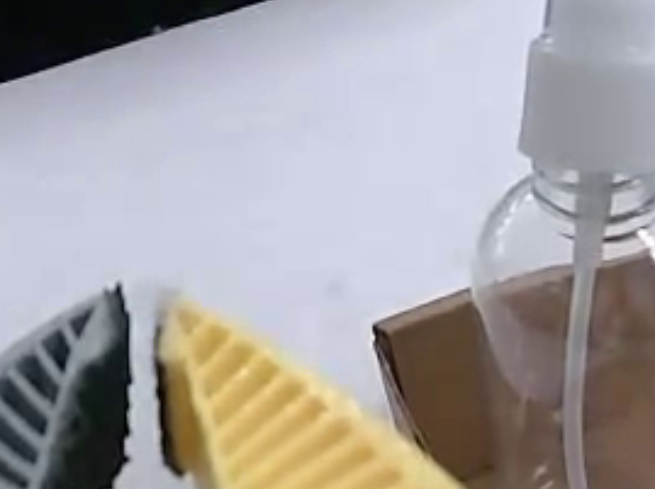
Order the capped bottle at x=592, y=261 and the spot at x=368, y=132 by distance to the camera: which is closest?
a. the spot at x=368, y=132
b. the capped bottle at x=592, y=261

b

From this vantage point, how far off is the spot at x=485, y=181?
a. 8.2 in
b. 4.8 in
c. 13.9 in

c

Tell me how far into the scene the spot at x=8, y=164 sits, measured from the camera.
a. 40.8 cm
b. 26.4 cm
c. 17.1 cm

a

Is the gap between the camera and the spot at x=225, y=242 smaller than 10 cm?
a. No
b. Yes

a

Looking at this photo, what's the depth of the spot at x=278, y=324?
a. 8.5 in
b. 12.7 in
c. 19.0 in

b

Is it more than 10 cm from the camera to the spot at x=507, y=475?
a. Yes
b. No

a

